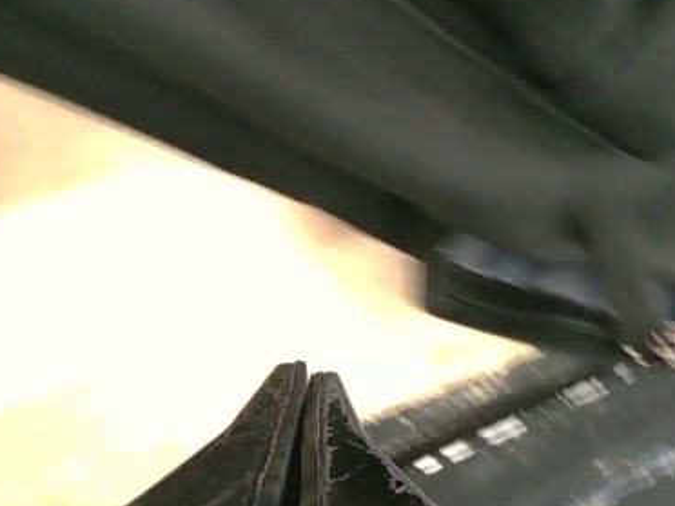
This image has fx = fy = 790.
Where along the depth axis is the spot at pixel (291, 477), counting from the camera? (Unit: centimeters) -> 9.2 cm.
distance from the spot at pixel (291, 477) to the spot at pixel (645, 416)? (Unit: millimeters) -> 308 mm.
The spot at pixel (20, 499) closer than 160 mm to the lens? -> No.
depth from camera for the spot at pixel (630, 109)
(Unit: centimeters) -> 18.9 cm.
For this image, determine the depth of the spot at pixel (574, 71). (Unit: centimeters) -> 18.1 cm.
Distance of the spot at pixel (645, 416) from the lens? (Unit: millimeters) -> 358 mm.
